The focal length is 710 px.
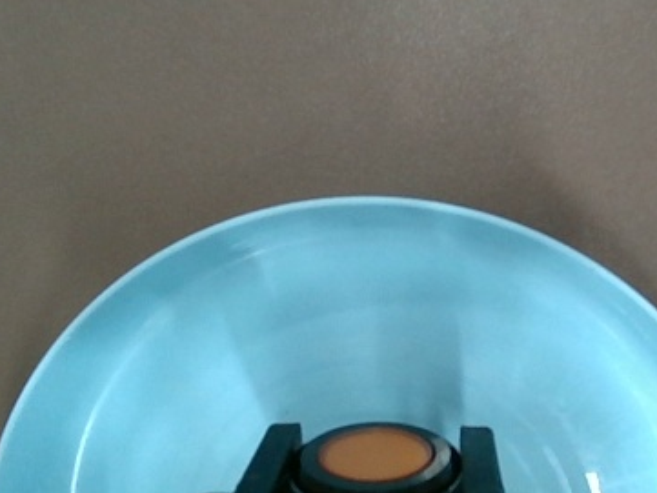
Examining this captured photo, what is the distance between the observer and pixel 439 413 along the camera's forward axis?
0.177 meters

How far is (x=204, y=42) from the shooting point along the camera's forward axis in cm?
17.6

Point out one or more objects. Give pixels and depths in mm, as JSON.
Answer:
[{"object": "orange switch", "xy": [372, 457], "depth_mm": 145}]

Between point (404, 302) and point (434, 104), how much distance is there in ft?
0.161

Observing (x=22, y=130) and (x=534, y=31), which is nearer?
(x=534, y=31)

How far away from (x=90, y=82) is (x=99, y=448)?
9.2 cm

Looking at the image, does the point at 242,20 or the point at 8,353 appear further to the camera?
the point at 8,353

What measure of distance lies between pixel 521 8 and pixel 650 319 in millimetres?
79

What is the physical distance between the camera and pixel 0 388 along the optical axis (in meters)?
0.196

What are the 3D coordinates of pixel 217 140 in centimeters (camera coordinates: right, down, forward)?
(-2.7, -2.6, 17.9)

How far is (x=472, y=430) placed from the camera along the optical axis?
6.10 inches

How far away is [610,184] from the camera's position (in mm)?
165

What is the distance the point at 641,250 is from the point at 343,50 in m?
0.088

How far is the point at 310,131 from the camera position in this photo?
175mm

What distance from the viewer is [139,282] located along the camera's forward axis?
0.559 feet

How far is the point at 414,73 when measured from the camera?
0.169 meters

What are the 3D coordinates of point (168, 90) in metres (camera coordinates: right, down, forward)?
(-0.039, -0.039, 0.179)
